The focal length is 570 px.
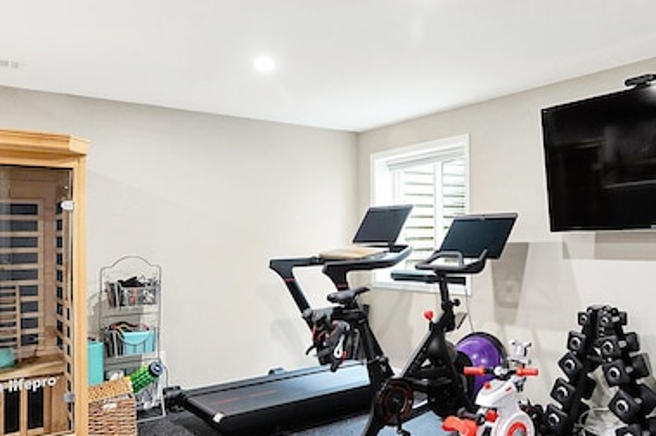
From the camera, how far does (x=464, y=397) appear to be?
3.62 meters

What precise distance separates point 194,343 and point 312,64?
2682 mm

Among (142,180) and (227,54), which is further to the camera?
(142,180)

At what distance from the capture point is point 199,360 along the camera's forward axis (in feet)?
16.7

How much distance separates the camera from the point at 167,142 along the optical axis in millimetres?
5052

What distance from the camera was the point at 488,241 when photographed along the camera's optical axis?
3.92 meters

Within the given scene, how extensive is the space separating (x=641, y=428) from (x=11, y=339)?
12.9 ft

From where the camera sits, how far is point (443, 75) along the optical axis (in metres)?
3.99

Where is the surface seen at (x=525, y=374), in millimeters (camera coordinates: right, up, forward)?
(1191, -945, 3266)

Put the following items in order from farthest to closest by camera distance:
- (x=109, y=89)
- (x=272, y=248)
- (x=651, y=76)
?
(x=272, y=248)
(x=109, y=89)
(x=651, y=76)

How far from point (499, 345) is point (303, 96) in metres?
2.48

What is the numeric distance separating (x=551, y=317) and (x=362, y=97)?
2.28 meters

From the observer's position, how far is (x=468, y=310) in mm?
4697

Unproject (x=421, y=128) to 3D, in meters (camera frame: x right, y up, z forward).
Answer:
(0.89, 0.83, 5.28)

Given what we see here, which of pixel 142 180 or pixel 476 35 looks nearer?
pixel 476 35

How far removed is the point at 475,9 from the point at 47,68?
111 inches

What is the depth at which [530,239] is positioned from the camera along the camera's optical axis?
421 cm

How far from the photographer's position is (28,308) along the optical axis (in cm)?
385

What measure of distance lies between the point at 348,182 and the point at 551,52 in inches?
115

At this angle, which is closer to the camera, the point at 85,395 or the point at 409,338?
the point at 85,395

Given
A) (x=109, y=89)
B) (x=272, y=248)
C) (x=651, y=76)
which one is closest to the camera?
(x=651, y=76)

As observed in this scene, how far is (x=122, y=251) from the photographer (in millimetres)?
4856

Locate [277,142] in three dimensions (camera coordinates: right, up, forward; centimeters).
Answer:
(-47, 72, 562)
